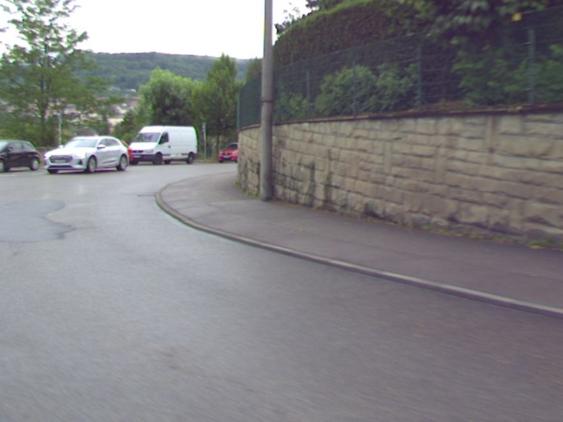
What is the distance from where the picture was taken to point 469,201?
1023cm

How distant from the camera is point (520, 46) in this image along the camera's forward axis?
33.2ft

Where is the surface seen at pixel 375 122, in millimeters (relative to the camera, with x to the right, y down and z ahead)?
(1656, -1508, 12447)

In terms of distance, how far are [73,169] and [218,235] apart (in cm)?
2166

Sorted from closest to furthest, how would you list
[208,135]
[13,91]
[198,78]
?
[13,91]
[198,78]
[208,135]

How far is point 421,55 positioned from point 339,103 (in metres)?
3.61

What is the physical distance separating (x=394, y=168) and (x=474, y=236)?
8.48ft

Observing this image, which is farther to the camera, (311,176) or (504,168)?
(311,176)

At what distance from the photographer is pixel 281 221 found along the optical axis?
12.3 m

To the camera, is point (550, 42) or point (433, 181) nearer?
point (550, 42)

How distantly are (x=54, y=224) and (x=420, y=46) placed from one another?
7028mm

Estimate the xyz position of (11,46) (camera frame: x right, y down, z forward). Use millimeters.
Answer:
(-16458, -9964, 46132)

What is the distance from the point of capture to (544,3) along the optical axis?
982 centimetres

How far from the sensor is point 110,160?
34.2 m

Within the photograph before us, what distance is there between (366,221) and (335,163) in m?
2.28

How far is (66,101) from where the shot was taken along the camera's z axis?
4721 cm

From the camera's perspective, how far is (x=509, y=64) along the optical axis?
31.3 ft

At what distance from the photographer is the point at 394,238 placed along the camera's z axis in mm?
10001

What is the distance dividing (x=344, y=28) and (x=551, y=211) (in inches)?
280

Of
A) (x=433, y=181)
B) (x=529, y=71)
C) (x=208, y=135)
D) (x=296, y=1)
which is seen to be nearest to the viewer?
(x=529, y=71)

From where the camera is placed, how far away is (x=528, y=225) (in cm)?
932

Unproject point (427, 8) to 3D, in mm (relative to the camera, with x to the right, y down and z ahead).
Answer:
(2510, -3392, 11834)
